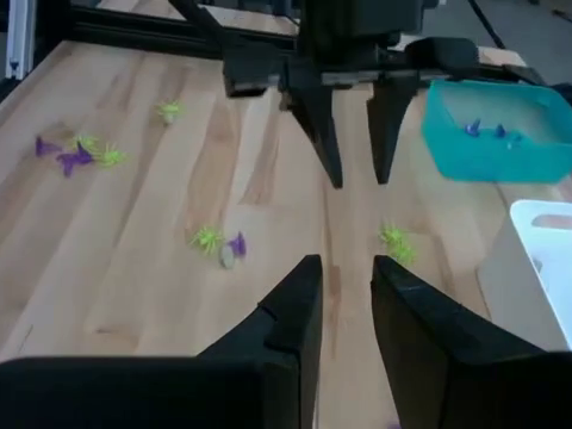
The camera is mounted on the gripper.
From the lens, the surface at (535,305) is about 0.261 meters away.
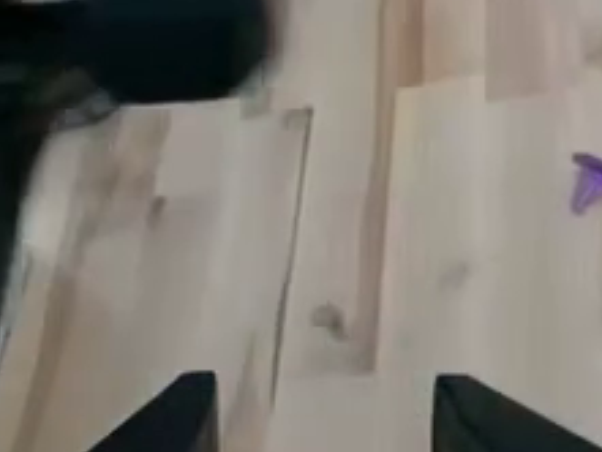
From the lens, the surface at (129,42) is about 0.195 meters away.
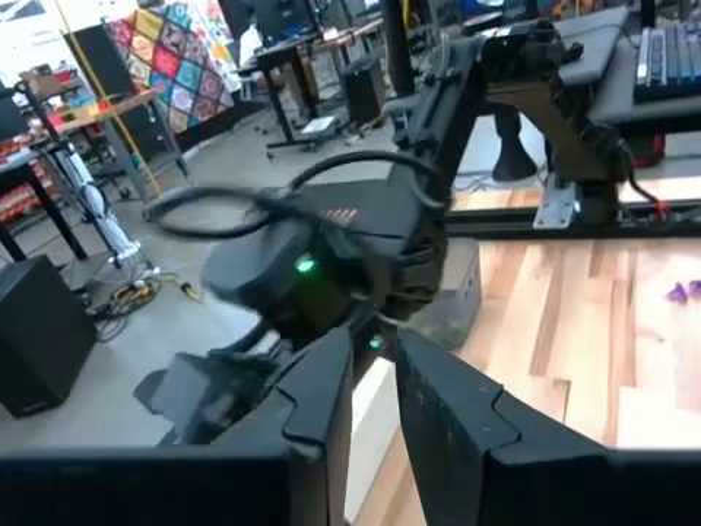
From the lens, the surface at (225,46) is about 5.967 meters away.
